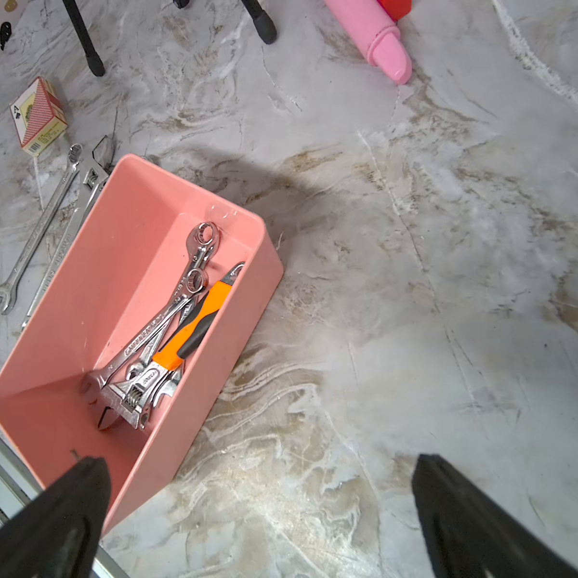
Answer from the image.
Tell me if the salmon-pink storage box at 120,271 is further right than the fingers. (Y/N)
N

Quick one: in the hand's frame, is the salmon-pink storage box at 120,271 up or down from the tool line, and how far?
41 millimetres down

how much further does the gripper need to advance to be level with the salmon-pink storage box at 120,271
227 millimetres

